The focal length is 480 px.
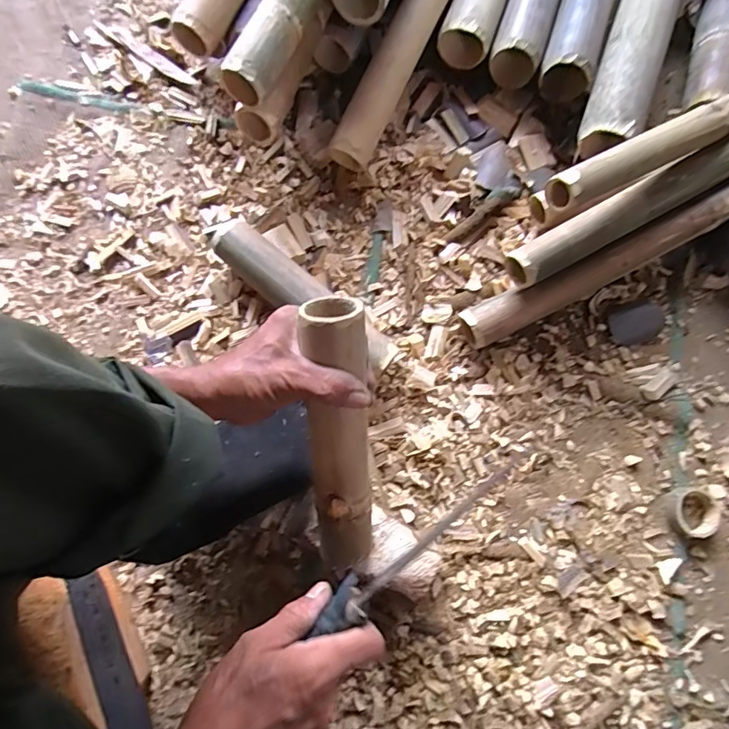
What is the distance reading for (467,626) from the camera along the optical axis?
1.750 ft

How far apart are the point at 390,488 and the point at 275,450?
0.498ft

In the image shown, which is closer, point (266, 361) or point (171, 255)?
point (266, 361)

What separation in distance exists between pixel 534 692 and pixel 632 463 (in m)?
0.274

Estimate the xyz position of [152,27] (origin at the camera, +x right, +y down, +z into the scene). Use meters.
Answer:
(-0.296, -0.471, 0.673)

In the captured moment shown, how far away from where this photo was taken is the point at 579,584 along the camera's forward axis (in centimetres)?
54.0

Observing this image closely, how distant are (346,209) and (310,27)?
20.3cm

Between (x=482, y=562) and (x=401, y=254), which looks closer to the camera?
(x=482, y=562)

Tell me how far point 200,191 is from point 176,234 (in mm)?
66

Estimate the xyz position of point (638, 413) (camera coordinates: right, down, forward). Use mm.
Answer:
(330, 59, 580)

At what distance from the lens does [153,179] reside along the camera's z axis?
0.633 meters

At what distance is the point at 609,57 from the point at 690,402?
0.430 metres

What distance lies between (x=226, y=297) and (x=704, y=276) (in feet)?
2.003

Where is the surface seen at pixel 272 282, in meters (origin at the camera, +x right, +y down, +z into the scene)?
(-0.105, -0.093, 0.547)

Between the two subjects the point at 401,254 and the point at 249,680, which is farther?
the point at 401,254

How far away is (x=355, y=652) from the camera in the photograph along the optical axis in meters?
0.335

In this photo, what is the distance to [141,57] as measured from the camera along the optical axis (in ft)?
2.181

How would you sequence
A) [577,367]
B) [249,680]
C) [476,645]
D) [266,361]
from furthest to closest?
1. [577,367]
2. [476,645]
3. [266,361]
4. [249,680]

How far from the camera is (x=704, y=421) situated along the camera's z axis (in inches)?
22.94

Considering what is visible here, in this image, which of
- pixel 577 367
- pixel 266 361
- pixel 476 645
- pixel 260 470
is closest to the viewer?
pixel 266 361

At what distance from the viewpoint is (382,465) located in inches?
22.09

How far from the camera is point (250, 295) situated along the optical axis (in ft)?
1.973

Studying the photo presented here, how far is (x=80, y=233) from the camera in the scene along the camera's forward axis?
2.031 ft
